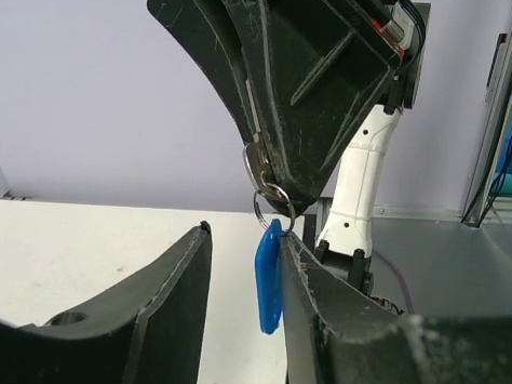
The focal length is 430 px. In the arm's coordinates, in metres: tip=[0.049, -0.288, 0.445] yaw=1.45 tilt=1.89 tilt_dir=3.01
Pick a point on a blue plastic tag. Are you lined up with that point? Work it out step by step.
Blue plastic tag: pixel (269, 275)
Spot straight below the gripper: below the picture
Error right in the picture ≈ 0.009 m
Error up in the picture ≈ -0.016 m (measured in the arm's xy plane; from this camera angle, the point appears above the landing spot)
Picture right, in the arm's axes = (cos(yaw), sin(yaw)) = (cos(1.45), sin(1.45)) = (0.121, 0.993)
Picture up, in the arm's axes = (-sin(yaw), cos(yaw)) = (-0.993, 0.121)
Move = error right * picture right + error up * picture up = 0.009 * (0.121, 0.993) + (-0.016) * (-0.993, 0.121) = (0.017, 0.007) m
New position = tip + move = (0.049, -0.288) + (0.017, 0.007) = (0.066, -0.281) m
Distance to move = sqrt(0.017^2 + 0.007^2) = 0.018 m
Lined up (within 0.02 m)? 0.018 < 0.02, so yes
